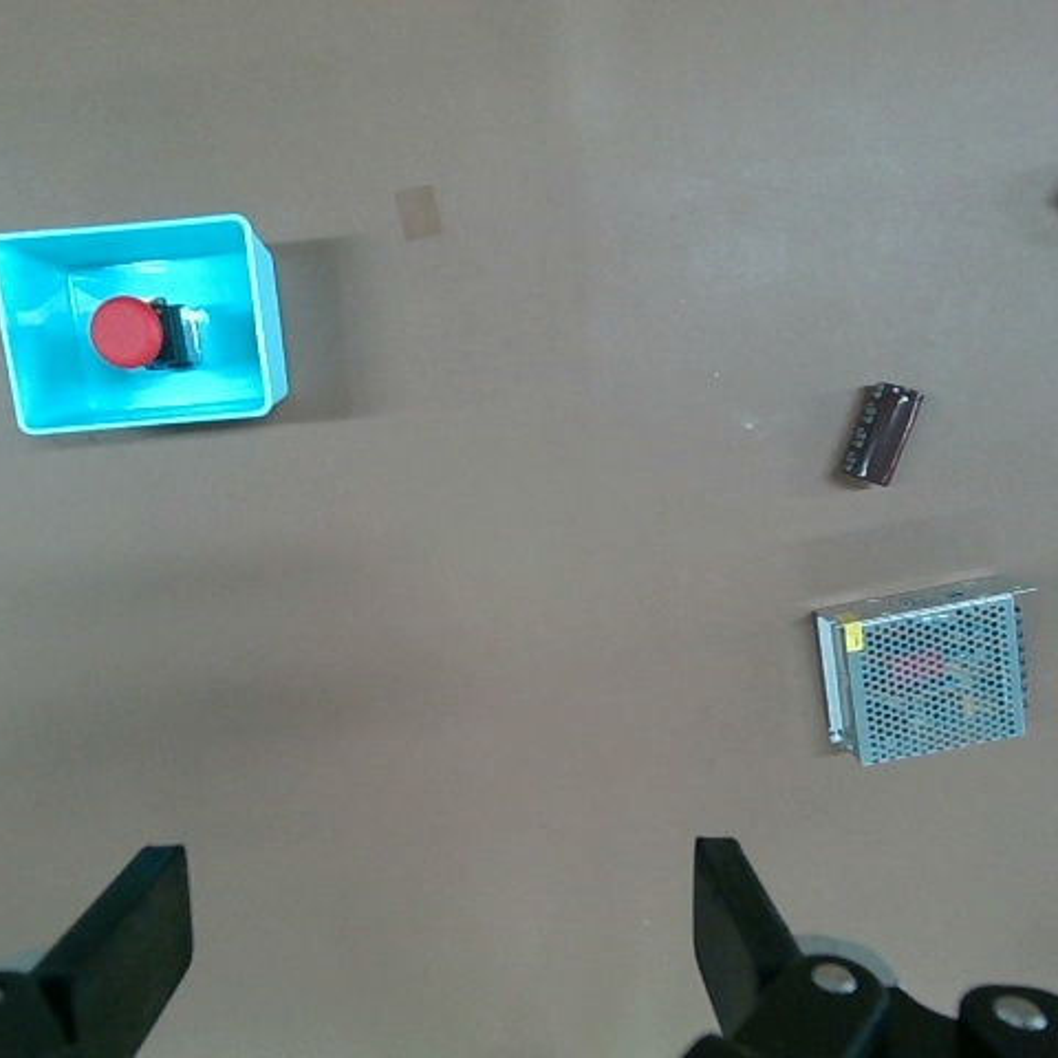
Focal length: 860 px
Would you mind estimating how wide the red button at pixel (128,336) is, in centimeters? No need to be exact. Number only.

4

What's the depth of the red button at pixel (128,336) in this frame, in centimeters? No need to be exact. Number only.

46

